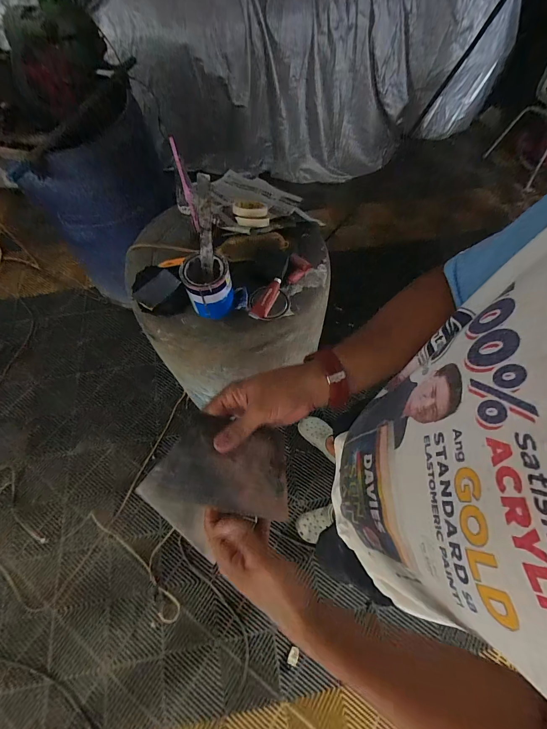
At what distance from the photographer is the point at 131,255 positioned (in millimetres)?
845

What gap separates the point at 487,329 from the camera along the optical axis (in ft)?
0.83

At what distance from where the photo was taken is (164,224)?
0.95 metres

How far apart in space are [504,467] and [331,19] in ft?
8.58

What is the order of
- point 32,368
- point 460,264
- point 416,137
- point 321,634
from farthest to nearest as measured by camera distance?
point 416,137 → point 32,368 → point 460,264 → point 321,634

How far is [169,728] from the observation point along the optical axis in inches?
40.98

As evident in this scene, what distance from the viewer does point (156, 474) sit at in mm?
433

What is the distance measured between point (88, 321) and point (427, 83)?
104.55 inches

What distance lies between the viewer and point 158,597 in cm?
116.6

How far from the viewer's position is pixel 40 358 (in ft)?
5.33

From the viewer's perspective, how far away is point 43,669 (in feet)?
3.70

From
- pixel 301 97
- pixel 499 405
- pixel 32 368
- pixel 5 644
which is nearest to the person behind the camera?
pixel 499 405

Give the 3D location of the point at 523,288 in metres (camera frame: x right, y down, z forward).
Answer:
(0.193, -0.058, 0.243)

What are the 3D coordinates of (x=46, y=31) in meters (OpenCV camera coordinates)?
(-0.819, -1.200, 1.137)

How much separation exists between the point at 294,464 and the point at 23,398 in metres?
1.40

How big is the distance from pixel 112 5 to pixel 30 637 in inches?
114.34

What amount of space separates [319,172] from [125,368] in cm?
194.1

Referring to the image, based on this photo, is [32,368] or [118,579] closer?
[118,579]

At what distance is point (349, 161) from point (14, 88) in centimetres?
186.6

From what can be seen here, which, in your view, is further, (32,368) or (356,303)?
(356,303)

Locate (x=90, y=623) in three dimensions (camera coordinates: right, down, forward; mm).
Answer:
(-688, 977, 1188)

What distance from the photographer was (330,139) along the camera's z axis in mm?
2087

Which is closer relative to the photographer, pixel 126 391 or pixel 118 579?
pixel 118 579
